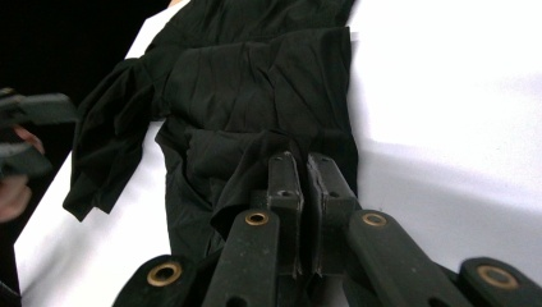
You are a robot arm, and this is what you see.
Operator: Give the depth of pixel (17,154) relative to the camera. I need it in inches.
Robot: 7.6 in
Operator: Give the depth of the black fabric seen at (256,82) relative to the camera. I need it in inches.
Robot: 8.3 in
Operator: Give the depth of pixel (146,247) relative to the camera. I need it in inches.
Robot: 9.3 in
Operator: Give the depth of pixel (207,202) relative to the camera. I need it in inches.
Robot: 7.9 in
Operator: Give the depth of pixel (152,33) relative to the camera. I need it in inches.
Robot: 20.4 in
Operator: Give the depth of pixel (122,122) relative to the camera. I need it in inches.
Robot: 12.2 in
